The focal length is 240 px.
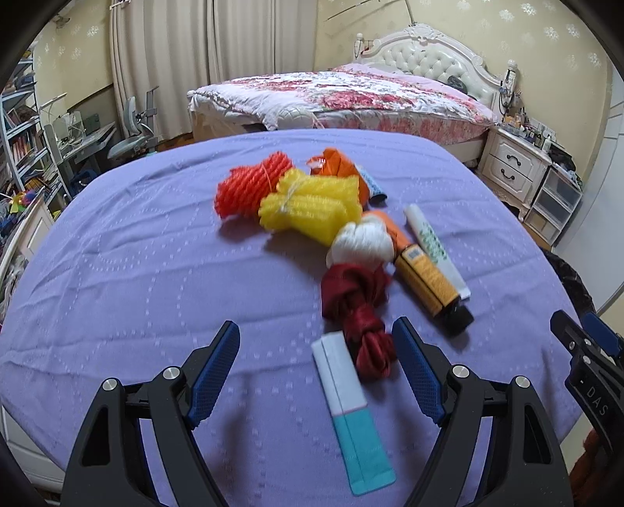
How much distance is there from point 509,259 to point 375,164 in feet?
0.676

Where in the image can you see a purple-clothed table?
(137, 273)

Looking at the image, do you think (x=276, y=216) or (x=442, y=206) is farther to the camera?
(x=442, y=206)

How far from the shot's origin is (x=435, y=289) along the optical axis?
5.54 inches

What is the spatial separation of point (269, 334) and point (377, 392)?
74 millimetres

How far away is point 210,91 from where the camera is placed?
1.014 m

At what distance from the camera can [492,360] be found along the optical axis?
0.400ft

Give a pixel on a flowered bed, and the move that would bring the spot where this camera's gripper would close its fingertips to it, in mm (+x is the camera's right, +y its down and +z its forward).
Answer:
[351,98], offset (120, -578, 523)

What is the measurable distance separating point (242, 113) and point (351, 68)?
6.528 ft

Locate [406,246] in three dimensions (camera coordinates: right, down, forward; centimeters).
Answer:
(6.5, -1.1, 16.2)

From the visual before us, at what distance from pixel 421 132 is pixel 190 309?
106.4cm

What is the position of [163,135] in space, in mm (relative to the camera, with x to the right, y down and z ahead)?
(-1721, -1428, 2020)

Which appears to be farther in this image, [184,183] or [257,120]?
[257,120]

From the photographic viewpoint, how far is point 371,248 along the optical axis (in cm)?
14.7

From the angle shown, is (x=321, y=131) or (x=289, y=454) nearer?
(x=289, y=454)

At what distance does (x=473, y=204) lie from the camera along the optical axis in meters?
0.243

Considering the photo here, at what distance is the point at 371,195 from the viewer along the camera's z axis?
0.226 metres

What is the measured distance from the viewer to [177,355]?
4.99 inches

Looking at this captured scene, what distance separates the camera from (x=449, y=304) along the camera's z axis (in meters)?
0.134
